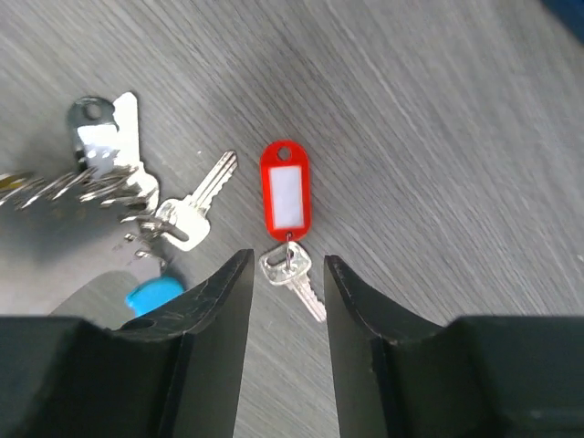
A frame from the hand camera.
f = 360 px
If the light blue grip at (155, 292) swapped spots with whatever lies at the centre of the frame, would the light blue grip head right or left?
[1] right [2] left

1

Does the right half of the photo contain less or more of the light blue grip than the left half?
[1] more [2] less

2

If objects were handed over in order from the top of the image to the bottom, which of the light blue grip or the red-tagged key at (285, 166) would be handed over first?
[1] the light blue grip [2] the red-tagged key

2

